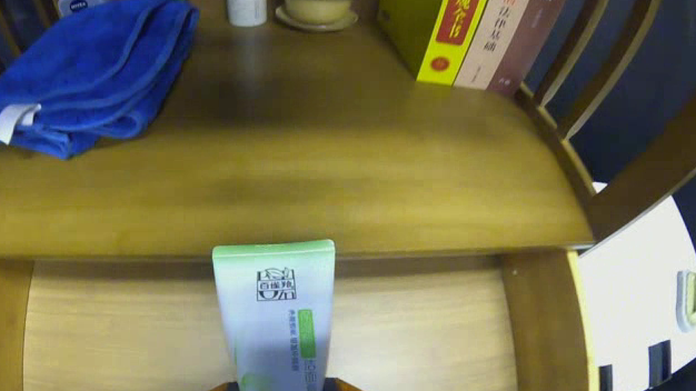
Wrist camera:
What's the straight distance from the saucer @ (317,23) over to the folded blue towel @ (82,77)? Roughly is fine. Spell it out.
=> two hundred forty-nine millimetres
Which is at less depth: the folded blue towel @ (82,77) or the open drawer @ (138,343)?
=> the folded blue towel
the depth at the wooden countertop @ (274,166)? Roughly is fine. Spell it out.
=> two hundred forty-eight millimetres
Not the pixel distance, the real one: how far is the open drawer @ (138,343) from the wooden countertop @ (274,166)? Roughly is fine. Spell it out.
=> two hundred eighteen millimetres
